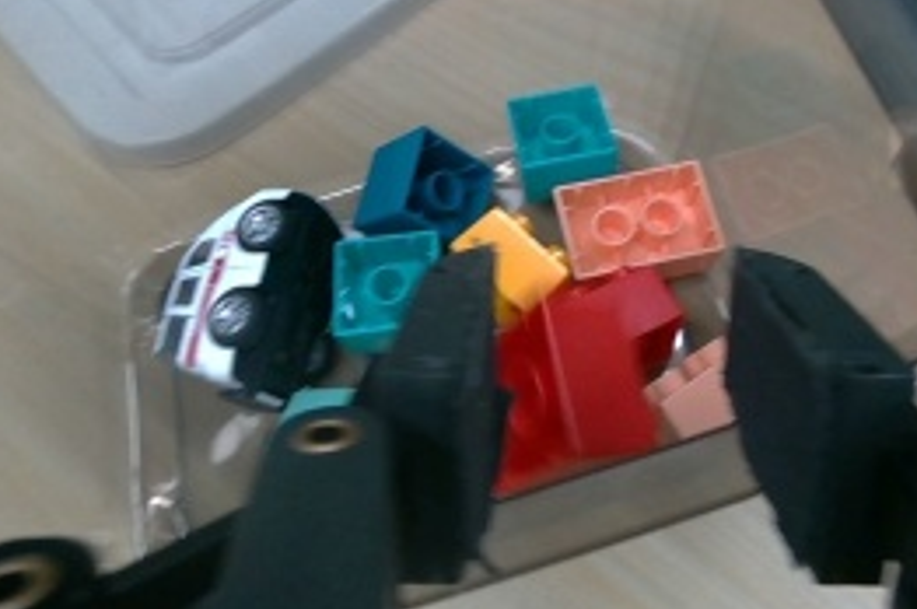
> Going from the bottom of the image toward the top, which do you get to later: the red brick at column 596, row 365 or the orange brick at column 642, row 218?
the orange brick
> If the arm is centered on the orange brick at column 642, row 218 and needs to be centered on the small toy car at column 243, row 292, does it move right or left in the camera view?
left
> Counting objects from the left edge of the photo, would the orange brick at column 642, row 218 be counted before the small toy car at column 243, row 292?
no
